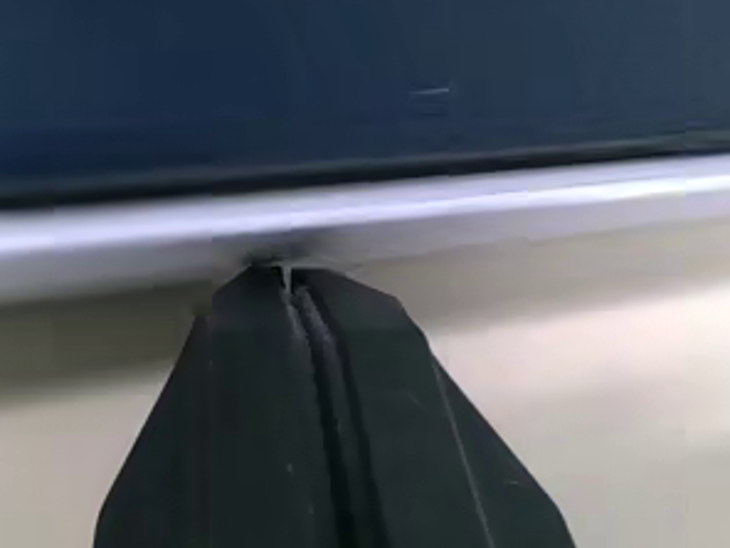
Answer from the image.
[request] Need depth of the surface at 385,117 from the camera. [millimeters] Number only.
[reply] 105
[request] What depth would a depth sensor at the camera report for the surface at 307,369 (millimeters)? Number only.
[reply] 75
[request] Can you see whether the surface at 344,248 or the surface at 329,327 is farther from the camera?
[reply] surface at 344,248
